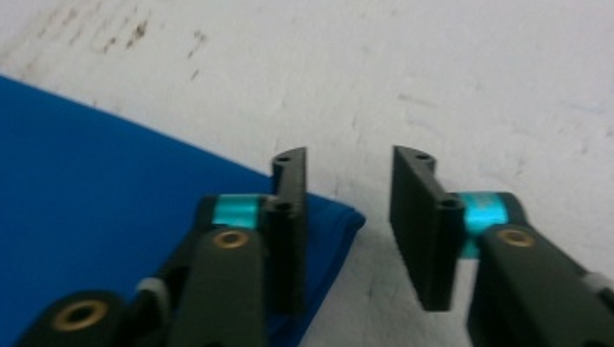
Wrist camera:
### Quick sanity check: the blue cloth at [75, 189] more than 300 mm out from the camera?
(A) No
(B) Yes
(A) No

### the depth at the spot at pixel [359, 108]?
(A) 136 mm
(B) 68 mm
(A) 136 mm

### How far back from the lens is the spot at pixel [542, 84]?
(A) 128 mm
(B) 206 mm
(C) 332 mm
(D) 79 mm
(A) 128 mm

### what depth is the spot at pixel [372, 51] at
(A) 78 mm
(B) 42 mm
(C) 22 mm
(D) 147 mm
(D) 147 mm

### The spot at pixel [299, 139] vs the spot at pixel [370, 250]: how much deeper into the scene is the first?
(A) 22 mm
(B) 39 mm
(A) 22 mm

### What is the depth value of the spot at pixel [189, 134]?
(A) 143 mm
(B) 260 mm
(A) 143 mm

